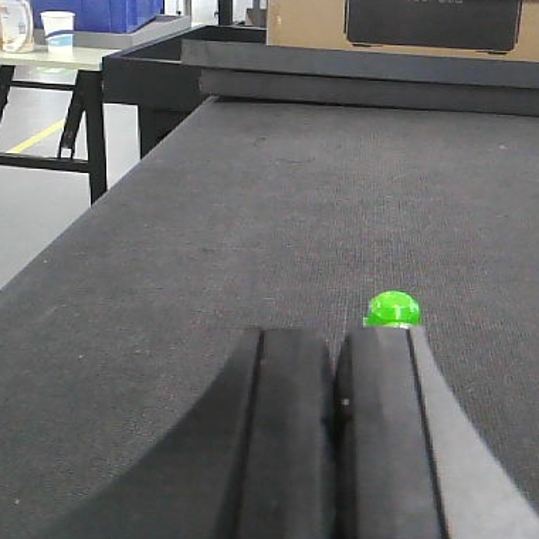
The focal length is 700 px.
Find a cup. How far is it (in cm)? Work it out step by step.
Pixel: (58, 21)
Edge pixels: (57, 12), (57, 53)
Size in pixels = 53 - 12 = 41 px
Real size: about 8.5 cm
Distance from the camera = focal length * real size / size in pixels = 700 * 8.5 / 41 = 145.1 cm
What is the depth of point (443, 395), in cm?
9.4
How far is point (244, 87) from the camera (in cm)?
100.5
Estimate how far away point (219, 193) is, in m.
0.658
